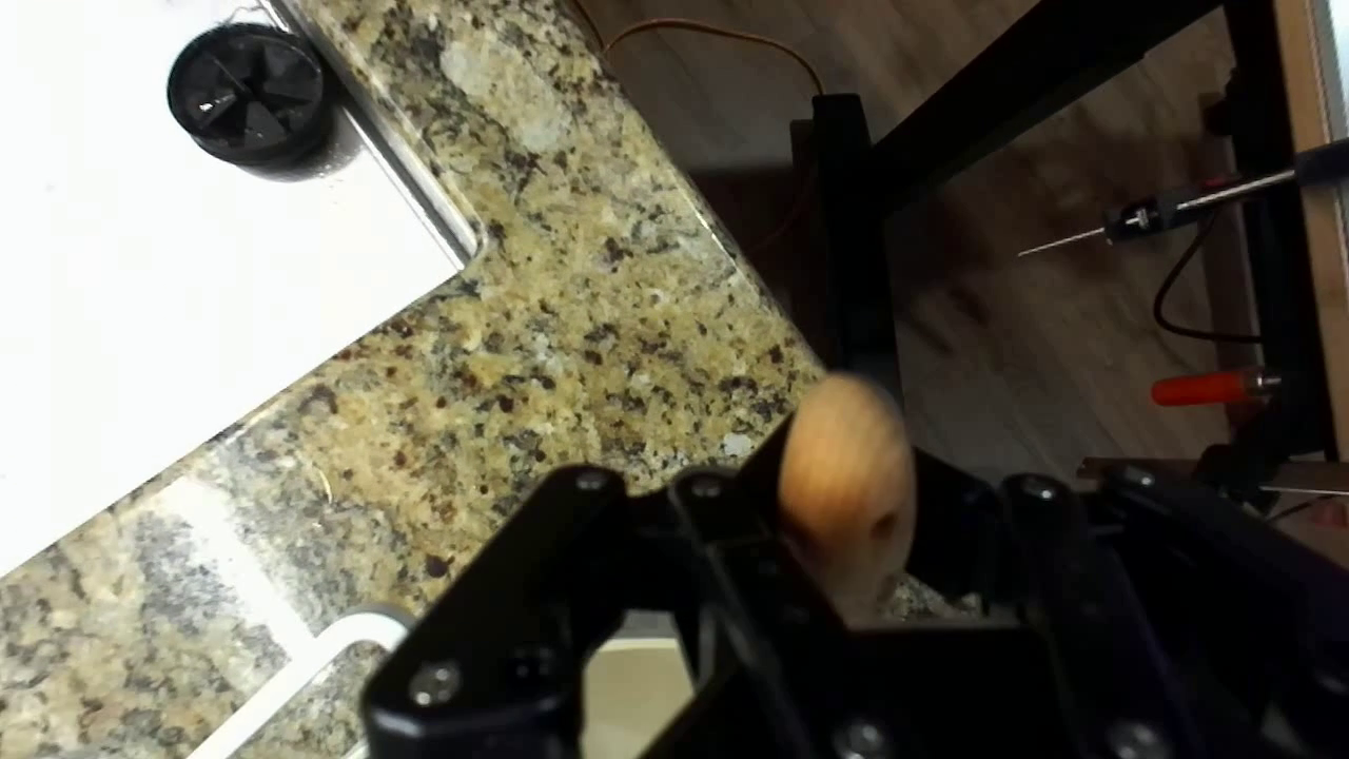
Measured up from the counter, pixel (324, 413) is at 0.00 m.
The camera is 0.34 m above the counter.
